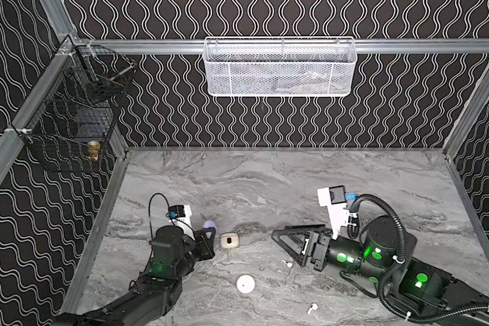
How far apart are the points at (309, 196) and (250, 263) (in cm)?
29.6
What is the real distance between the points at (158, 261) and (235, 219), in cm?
37.9
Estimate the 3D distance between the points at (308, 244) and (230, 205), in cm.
54.8
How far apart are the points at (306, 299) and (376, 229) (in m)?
0.45
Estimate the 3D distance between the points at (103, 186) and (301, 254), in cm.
85.7
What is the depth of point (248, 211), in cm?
106.1
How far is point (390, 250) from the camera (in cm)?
49.4
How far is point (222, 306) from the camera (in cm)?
88.3
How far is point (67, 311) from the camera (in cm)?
92.0
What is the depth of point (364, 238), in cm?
50.9
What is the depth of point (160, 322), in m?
0.86
